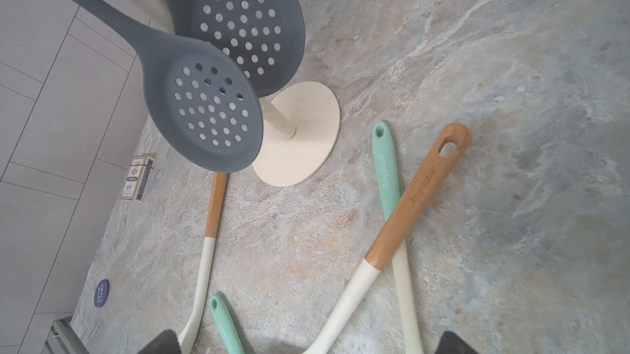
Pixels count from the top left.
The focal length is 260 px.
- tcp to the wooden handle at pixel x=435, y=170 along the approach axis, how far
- 5.1 in more.
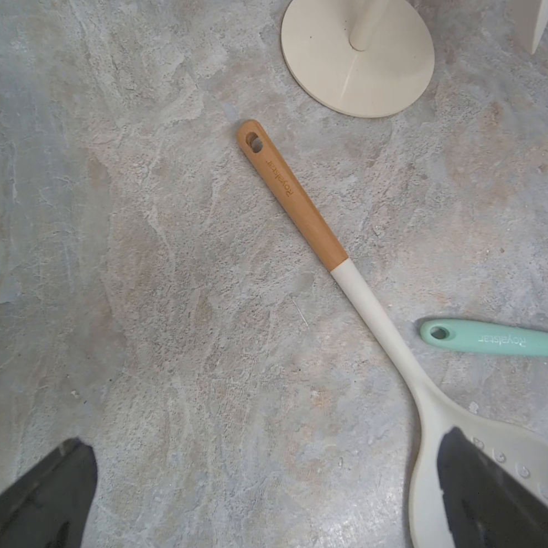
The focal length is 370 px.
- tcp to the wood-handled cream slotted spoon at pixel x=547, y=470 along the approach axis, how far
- 3.8 in more.
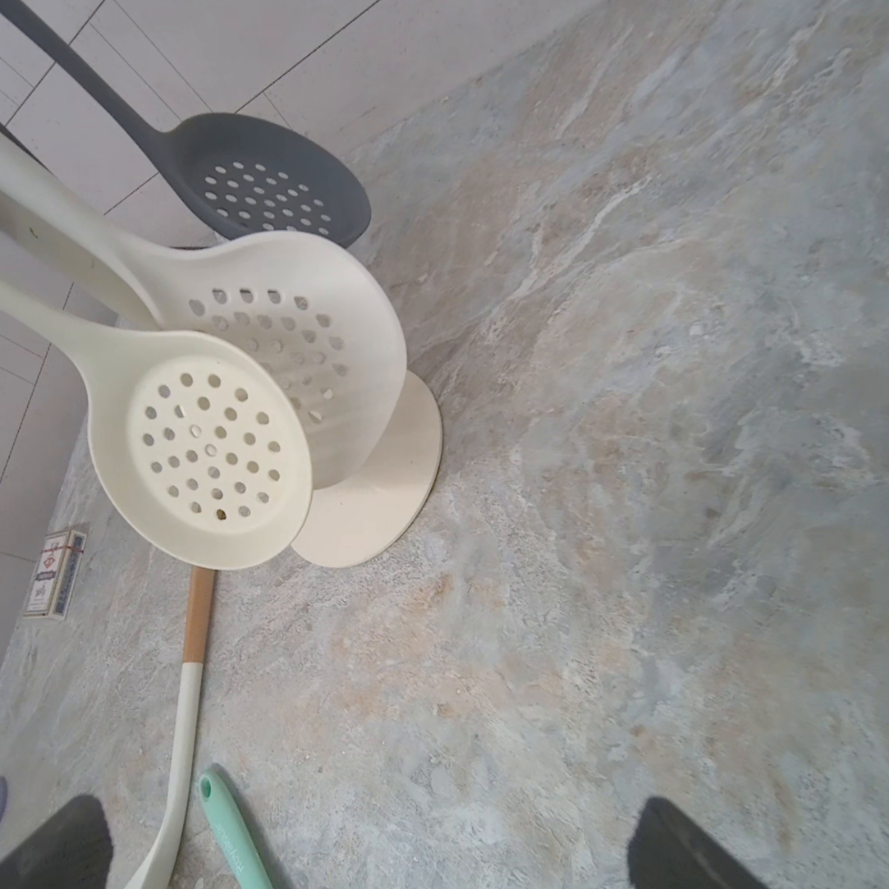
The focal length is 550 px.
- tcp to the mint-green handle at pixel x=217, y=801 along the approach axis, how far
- 7.0 in more.
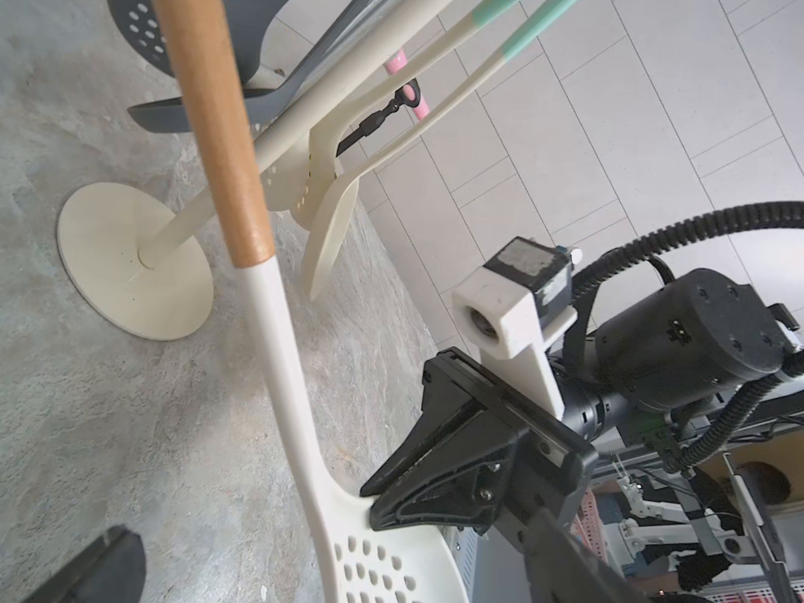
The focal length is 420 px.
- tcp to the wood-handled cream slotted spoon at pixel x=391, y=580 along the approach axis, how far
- 2.6 in more.
